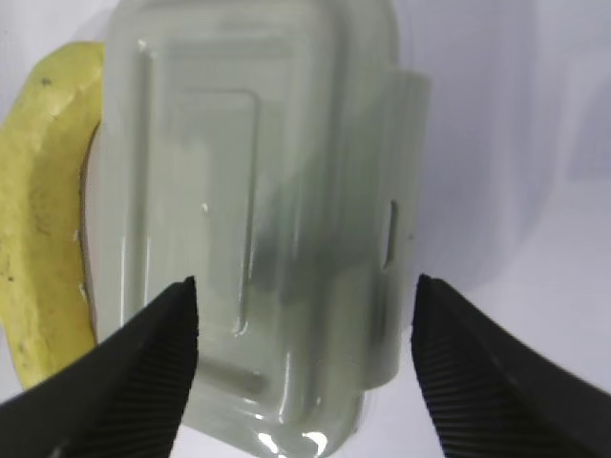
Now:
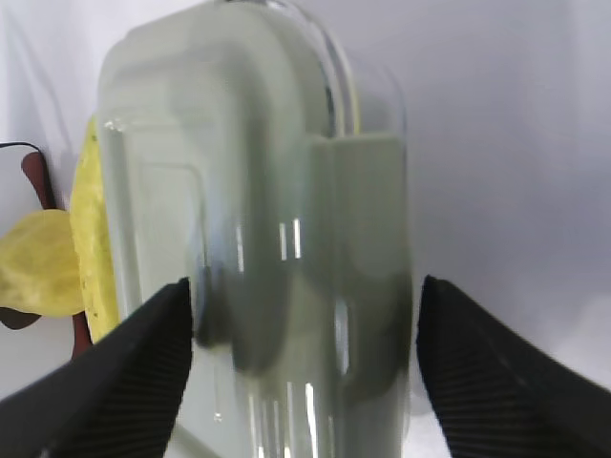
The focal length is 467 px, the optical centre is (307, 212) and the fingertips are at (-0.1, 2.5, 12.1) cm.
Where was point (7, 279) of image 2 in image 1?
out of view
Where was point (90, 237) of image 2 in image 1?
[16, 190]
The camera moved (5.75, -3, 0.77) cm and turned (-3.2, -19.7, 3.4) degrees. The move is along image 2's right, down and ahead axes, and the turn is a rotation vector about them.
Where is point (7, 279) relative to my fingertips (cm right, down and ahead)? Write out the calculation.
Match in image 1: out of view, so can't triangulate
Depth ≈ 28.1 cm
Right of the camera ≈ -17.9 cm
Down from the camera ≈ 4.0 cm
From the fingertips = (right, down, depth) − fingertips = (-17.9, 4.0, 28.1) − (-0.1, 2.5, 12.1) = (-17.8, 1.5, 16.0) cm
Between the fingers? no
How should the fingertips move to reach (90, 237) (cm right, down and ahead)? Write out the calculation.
Match in image 1: (16, 190)
Lens distortion: small
Corrected for the turn = (16, 190) rotated by (3.2, 19.7, -3.4) degrees = (204, 179)
Disparity in x = 204 − 90 = 114 px
Pixels from centre = 204 − 307 = -103 px
Depth = (focal length × move right − pixels from centre × move ahead) ÷ disparity = (467 × 5.75 − (-103) × 0.77) ÷ 114 = (2685.25 − (-79.31)) ÷ 114 = 2764.56 ÷ 114 = 24.3 cm
Right of the camera = (x − centre x) × depth ÷ focal length = (90 − 307) × 24.3 ÷ 467 = -11.3 cm
Down from the camera = (y − centre y) × depth ÷ focal length = (237 − 212) × 24.3 ÷ 467 = 1.3 cm
From the fingertips = (right, down, depth) − fingertips = (-11.3, 1.3, 24.3) − (-0.1, 2.5, 12.1) = (-11.2, -1.2, 12.2) cm
Between the fingers? no
